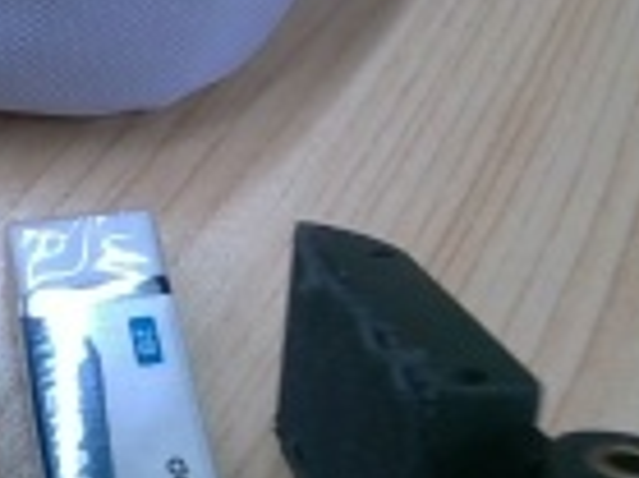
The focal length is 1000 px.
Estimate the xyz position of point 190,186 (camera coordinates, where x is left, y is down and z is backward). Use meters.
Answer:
(0.017, -0.007, -0.133)

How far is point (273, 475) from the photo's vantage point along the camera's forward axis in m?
0.12

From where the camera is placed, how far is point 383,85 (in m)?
0.15

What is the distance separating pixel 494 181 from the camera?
0.483 ft

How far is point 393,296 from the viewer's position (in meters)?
0.09

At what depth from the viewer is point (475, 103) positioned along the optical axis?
0.15 meters

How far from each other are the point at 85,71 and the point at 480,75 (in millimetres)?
61

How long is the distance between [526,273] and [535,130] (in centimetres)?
2.4

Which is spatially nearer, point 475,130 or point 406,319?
point 406,319

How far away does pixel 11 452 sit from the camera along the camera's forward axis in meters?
0.11

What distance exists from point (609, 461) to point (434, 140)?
0.251ft

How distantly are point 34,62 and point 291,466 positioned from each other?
0.06m

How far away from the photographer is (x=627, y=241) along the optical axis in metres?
0.15

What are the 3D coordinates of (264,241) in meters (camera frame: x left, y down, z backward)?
(0.008, 0.000, -0.132)

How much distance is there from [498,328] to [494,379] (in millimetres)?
58

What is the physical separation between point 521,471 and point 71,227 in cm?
5.8

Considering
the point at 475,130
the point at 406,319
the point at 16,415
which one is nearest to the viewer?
the point at 406,319

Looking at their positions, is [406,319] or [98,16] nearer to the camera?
[406,319]

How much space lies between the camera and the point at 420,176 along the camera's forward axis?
0.14 meters

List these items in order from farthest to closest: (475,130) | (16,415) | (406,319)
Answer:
(475,130) > (16,415) > (406,319)

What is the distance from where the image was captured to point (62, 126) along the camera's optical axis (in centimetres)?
13.3

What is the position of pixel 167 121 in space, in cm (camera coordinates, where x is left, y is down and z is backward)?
(2.1, -1.6, -13.8)
